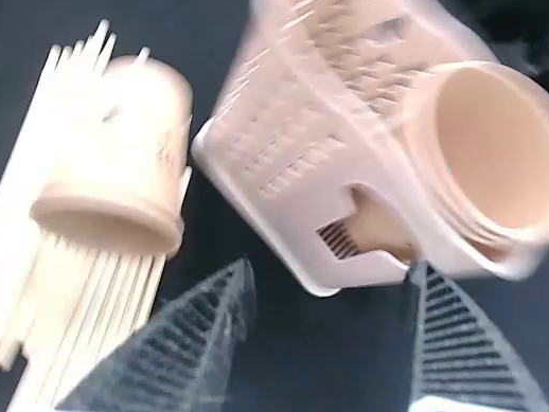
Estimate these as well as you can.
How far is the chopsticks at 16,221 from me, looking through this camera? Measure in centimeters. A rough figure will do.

about 26 centimeters

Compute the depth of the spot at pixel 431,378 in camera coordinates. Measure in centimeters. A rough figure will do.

about 9 centimeters

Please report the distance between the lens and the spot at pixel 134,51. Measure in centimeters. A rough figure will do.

about 31 centimeters

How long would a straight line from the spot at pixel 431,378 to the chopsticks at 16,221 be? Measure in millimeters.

about 244 millimeters

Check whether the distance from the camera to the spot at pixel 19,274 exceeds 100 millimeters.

yes

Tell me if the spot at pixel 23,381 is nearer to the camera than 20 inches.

yes

